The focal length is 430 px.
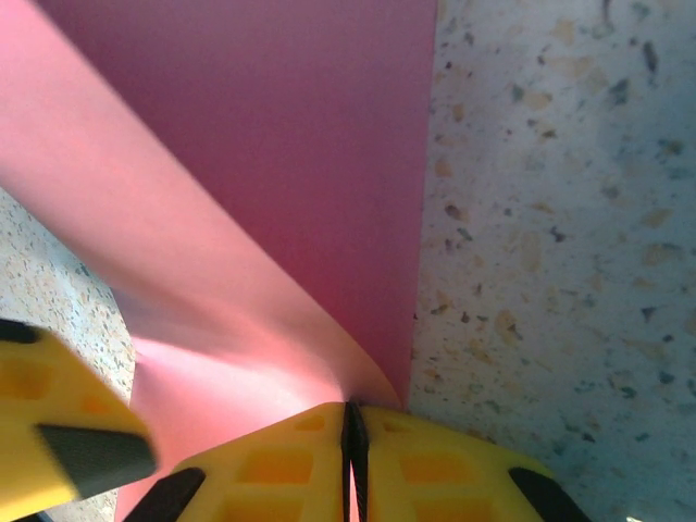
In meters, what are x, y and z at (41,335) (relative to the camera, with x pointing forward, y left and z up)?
(0.099, 0.072, -0.016)

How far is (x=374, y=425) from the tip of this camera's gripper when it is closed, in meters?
0.017

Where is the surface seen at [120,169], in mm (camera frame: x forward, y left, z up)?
(86, 47, 20)

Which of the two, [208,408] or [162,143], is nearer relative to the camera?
[162,143]

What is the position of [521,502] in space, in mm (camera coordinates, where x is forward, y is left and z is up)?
(55, -22, -31)

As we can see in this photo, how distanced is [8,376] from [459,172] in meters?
0.099

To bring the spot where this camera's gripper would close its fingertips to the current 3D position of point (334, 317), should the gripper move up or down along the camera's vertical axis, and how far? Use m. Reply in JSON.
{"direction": "up", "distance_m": 0.025}

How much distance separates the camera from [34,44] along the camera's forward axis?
0.076 m

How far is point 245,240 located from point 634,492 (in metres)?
0.076

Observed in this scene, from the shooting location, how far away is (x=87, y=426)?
0.087 meters

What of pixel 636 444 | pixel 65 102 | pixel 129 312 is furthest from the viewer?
pixel 129 312

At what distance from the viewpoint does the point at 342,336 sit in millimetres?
83

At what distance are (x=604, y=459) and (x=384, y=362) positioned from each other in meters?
0.038

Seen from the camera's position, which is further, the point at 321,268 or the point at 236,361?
the point at 236,361

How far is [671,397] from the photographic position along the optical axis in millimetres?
56

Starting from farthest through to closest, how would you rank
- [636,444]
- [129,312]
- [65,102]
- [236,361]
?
1. [129,312]
2. [236,361]
3. [65,102]
4. [636,444]

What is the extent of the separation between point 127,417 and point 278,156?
0.067 m

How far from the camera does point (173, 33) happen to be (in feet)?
0.223

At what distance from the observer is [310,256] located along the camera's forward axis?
78 mm

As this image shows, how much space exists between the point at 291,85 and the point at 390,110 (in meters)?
0.016

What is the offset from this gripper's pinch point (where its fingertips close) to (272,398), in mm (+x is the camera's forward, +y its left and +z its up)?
(15, 21, 1)

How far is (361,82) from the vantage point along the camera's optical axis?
0.062 metres

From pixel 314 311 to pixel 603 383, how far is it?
0.049 metres

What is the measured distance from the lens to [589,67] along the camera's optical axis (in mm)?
49

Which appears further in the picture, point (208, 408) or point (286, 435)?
point (208, 408)

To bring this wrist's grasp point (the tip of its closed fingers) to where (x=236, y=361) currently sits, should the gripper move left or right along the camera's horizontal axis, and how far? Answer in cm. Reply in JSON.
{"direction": "left", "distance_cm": 3.1}

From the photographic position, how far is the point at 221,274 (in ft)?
0.297
